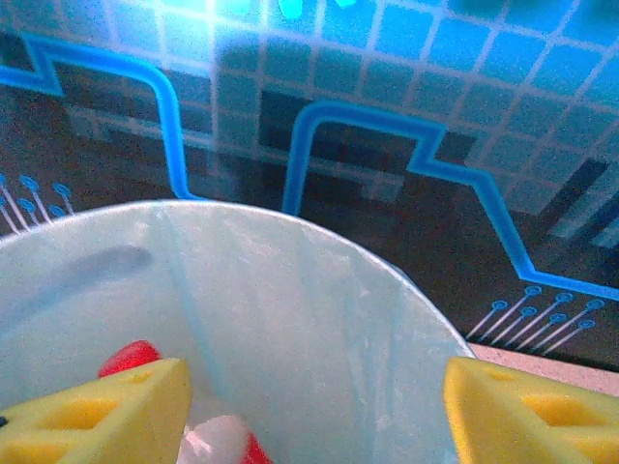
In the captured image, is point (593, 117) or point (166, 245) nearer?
point (166, 245)

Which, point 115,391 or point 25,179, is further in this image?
point 25,179

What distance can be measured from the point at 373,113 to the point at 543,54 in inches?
4.62

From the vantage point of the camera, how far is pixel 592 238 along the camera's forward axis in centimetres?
35.5

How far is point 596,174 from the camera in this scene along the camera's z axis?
0.305 m

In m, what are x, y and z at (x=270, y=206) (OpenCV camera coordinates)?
(-0.041, -0.030, 0.386)

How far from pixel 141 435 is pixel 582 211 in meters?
0.385

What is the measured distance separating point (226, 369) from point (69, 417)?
17.2cm

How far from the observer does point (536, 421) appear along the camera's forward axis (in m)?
0.061

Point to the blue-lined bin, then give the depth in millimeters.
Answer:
[290, 319], 213 millimeters

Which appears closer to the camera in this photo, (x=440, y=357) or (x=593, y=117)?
(x=440, y=357)

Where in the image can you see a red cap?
[130,355]

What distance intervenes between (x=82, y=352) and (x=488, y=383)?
207mm

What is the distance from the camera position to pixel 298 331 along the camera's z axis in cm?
21.4

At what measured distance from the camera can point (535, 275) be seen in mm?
405

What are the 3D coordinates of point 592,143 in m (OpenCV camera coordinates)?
(0.215, -0.071, 0.287)

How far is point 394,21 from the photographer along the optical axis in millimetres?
247

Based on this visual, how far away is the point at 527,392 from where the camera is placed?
0.070 meters

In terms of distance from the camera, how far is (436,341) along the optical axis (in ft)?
0.553
